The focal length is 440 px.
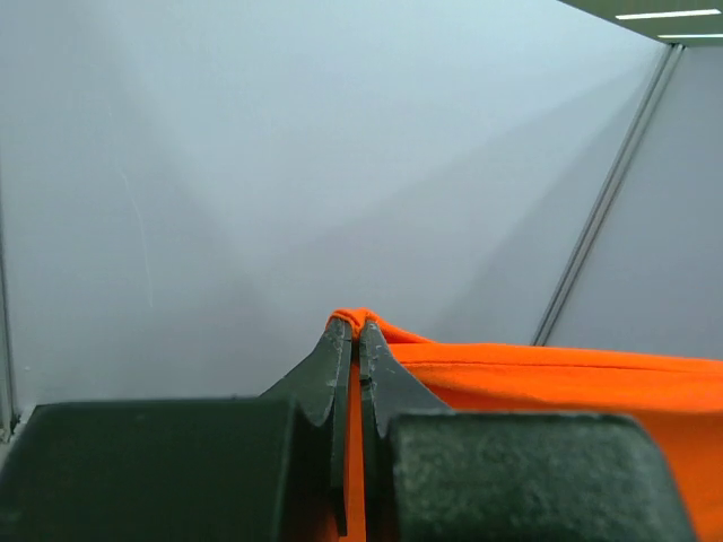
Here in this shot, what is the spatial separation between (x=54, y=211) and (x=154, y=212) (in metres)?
0.145

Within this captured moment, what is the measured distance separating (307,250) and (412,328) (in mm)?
342

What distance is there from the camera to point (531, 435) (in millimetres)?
33

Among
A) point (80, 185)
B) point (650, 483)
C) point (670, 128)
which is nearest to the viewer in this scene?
point (650, 483)

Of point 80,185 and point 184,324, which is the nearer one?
point 80,185

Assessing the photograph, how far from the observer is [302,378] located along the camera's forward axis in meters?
0.092

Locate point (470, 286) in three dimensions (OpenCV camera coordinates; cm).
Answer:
(25.7, 2.6, 105.4)

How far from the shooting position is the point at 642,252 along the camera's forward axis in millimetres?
971

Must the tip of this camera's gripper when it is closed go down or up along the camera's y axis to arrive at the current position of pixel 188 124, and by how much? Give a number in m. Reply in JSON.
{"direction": "up", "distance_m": 0.261}

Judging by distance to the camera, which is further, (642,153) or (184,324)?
(642,153)

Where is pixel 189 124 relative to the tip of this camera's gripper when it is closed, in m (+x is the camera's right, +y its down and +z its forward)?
(-0.278, -0.261, 0.553)

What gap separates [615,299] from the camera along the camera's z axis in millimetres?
1021

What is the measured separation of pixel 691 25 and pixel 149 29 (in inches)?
37.59

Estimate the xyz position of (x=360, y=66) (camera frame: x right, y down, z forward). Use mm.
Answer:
(-4, -362, 758)

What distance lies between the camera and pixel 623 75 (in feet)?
3.077

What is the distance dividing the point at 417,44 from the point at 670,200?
626 mm

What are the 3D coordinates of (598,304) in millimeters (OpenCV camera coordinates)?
(569, 71, 1059)

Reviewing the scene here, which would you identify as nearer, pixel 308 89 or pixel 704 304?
pixel 308 89

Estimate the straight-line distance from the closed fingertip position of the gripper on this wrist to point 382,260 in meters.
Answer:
0.794

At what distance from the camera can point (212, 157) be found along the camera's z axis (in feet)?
2.412

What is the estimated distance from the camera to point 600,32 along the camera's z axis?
0.881m

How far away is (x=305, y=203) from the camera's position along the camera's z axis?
82.8 centimetres

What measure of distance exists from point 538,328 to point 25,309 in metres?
1.152

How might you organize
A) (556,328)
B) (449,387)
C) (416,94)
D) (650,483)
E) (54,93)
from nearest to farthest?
(650,483) → (449,387) → (54,93) → (416,94) → (556,328)

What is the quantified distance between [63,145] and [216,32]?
0.939 feet

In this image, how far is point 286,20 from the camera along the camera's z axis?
69.1 cm

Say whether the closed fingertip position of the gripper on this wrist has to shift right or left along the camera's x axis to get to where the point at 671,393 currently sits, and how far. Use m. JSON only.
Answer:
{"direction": "right", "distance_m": 0.152}
